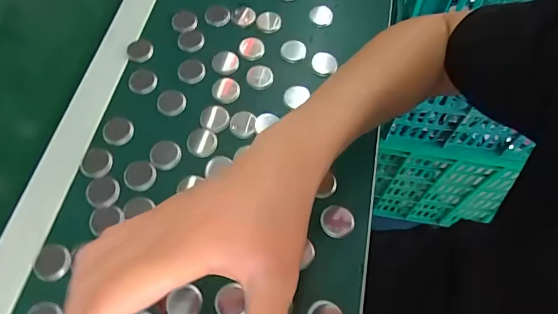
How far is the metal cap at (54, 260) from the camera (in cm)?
36.3
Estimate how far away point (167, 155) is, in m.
0.410
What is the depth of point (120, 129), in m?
0.420
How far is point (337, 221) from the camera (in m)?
0.382
